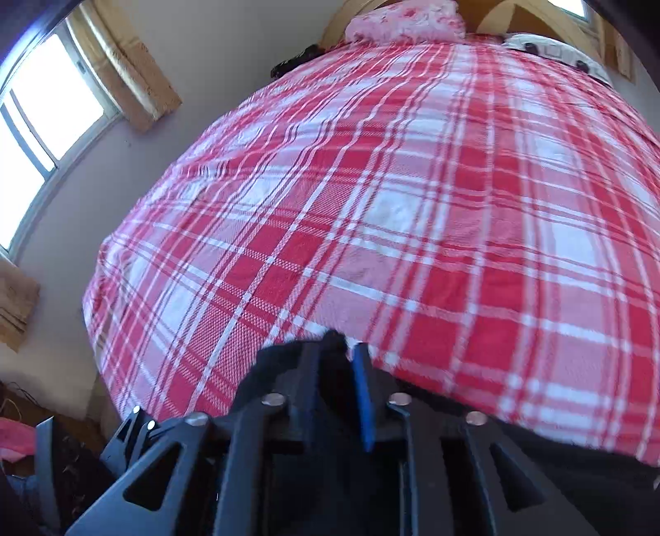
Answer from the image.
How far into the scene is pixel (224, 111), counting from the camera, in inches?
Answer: About 50.5 inches from the camera.
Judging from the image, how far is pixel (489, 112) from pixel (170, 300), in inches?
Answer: Estimated: 19.2 inches.
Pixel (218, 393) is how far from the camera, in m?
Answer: Approximately 0.170 meters.
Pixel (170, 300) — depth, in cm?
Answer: Roughly 23.9 centimeters.
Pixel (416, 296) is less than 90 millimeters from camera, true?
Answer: no
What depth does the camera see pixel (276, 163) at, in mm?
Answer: 308 millimeters, roughly.
